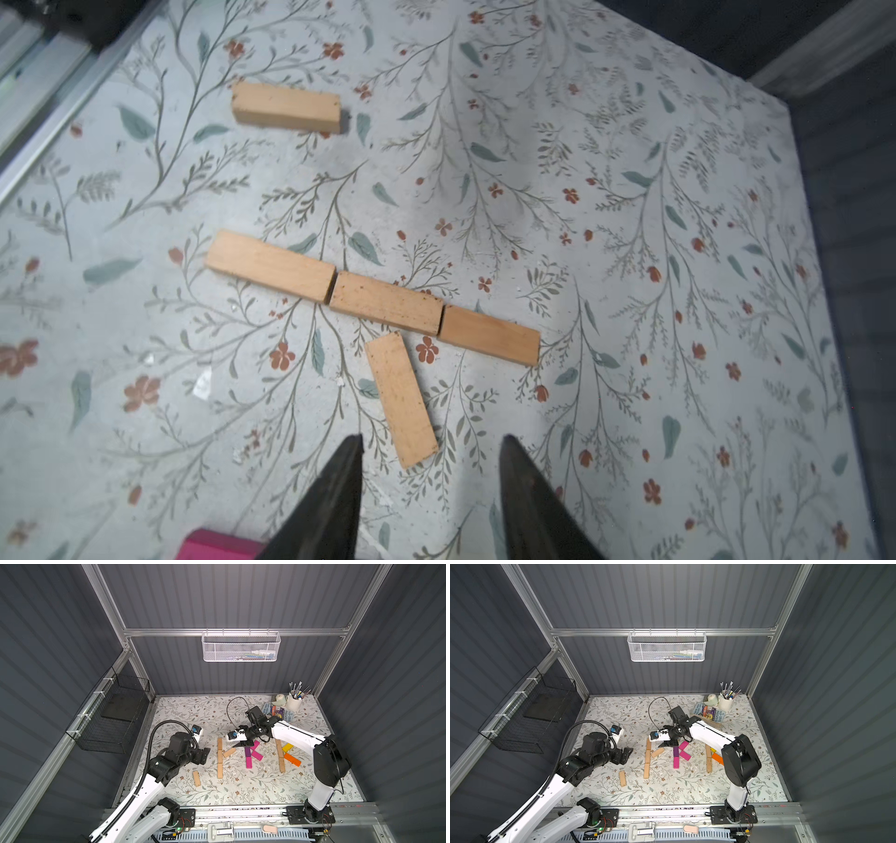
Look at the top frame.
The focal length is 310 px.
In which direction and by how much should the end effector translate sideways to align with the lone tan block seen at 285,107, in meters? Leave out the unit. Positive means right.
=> -0.115
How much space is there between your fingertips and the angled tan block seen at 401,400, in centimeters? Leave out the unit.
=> 11.0
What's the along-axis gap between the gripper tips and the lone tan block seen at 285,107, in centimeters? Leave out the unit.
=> 20.4
